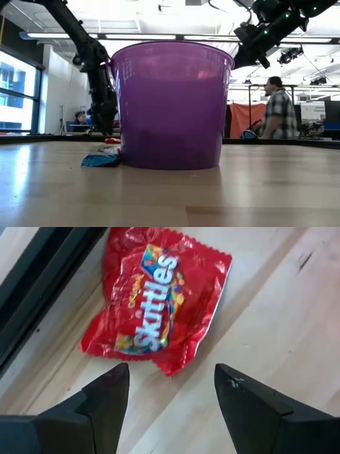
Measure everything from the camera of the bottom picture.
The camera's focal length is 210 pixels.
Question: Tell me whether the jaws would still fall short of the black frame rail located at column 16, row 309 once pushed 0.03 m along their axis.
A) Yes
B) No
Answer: B

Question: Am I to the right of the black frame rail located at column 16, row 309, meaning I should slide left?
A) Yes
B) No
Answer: A

